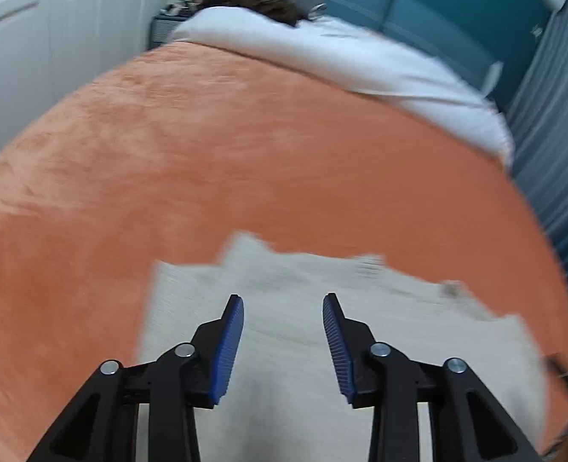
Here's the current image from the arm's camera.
**I'd like the distance from the camera to the orange blanket at (x=197, y=160). [cm]**
Roughly 31 centimeters.

**Estimate how far from the lens point (x=280, y=446) is. [cm]**
12 centimeters, roughly.

**Which is further into the scene, the cream knit garment at (x=292, y=339) or the white duvet at (x=347, y=53)?**
That's the white duvet.

**Depth to point (x=84, y=107), please. [cm]**
Point (x=84, y=107) sits about 29 centimeters away.

**How much distance separates the camera from point (x=254, y=324) in cm?**
Close to 17 centimeters.

**What distance separates point (x=294, y=336) from the camera in cm?**
That's 18 centimeters.

**So is point (x=238, y=195) further from the camera than 50 centimeters, would you say? True or false?**
false

